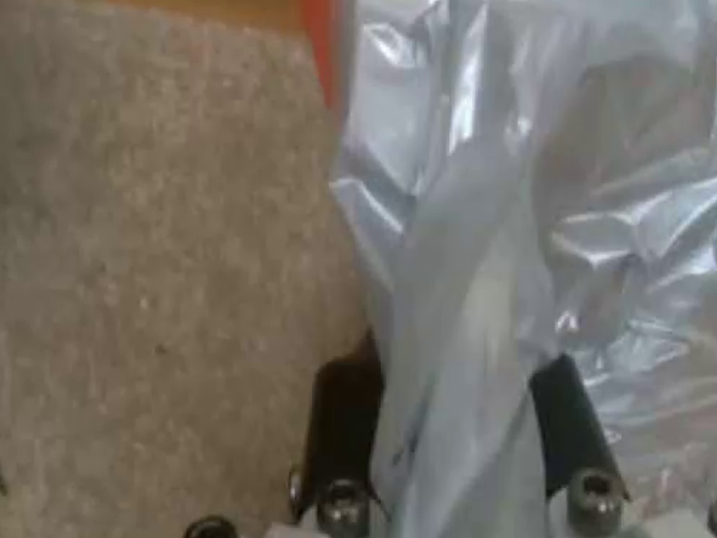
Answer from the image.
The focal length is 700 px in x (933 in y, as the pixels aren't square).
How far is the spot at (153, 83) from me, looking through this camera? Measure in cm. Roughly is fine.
41 centimetres
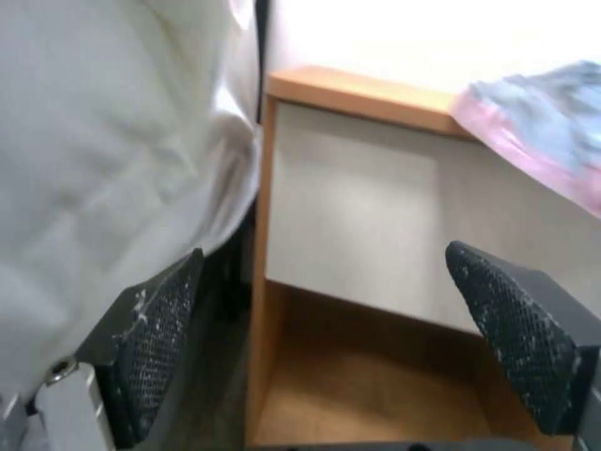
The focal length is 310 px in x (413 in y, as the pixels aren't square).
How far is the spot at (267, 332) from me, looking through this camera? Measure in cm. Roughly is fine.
42 centimetres
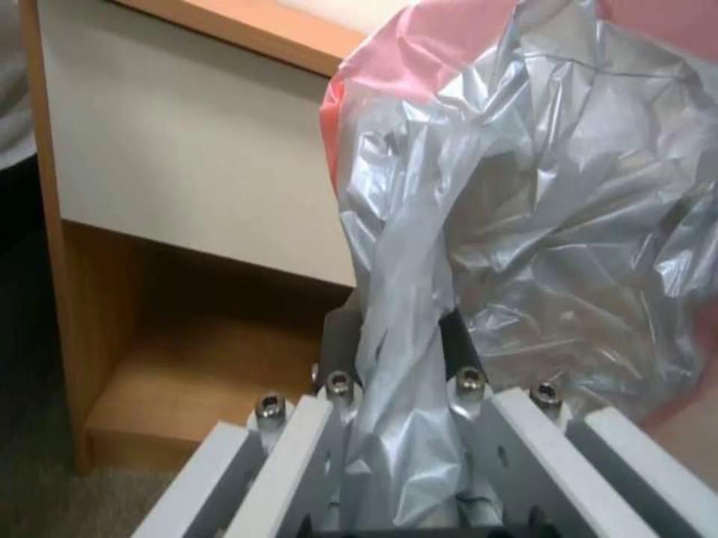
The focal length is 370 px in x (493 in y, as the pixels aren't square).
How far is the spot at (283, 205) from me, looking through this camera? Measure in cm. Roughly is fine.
35 centimetres
